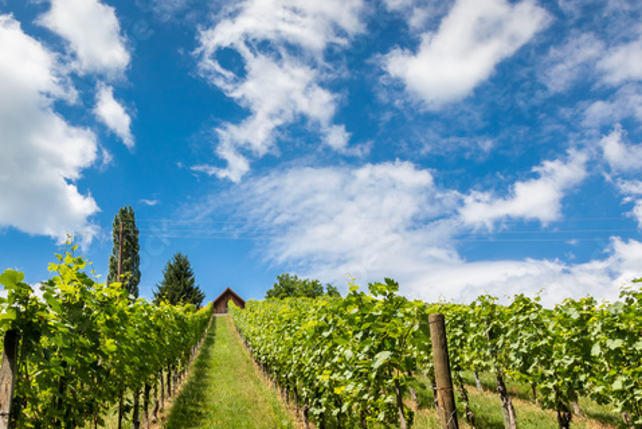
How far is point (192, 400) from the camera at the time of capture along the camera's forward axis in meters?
14.1

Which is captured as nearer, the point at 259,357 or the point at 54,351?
the point at 54,351

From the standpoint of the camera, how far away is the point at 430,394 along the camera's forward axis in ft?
52.8

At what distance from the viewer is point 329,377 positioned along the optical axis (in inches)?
261

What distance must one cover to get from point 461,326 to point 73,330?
1114 centimetres

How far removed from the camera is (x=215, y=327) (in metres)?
48.3

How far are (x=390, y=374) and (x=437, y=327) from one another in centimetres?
175

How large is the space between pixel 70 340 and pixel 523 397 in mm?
16356

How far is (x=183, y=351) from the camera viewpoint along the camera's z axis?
726 inches

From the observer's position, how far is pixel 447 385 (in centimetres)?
407

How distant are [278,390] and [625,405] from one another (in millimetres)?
10940

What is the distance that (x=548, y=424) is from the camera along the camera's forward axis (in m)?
12.1

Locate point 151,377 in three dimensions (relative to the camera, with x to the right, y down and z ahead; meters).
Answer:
(-4.41, 4.25, 10.27)

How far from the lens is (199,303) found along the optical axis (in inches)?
2695

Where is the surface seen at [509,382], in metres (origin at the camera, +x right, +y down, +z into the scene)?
(6.88, 6.89, 18.47)

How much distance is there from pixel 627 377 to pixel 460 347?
582 cm

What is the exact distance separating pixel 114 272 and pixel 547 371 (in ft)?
124

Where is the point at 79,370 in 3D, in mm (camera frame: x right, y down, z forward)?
(-2920, 1904, 4660)

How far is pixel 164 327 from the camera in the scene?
38.6ft
